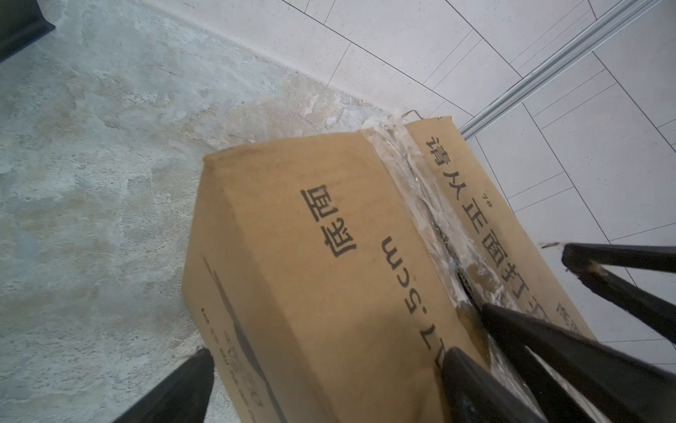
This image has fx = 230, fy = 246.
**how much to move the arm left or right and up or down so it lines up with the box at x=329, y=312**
Right: 0.2 cm and up: 3.2 cm

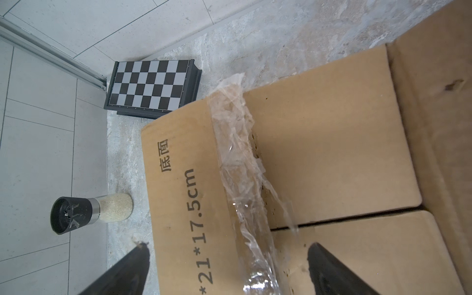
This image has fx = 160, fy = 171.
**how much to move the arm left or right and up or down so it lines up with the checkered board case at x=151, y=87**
Left: 17.6 cm and up: 5.2 cm

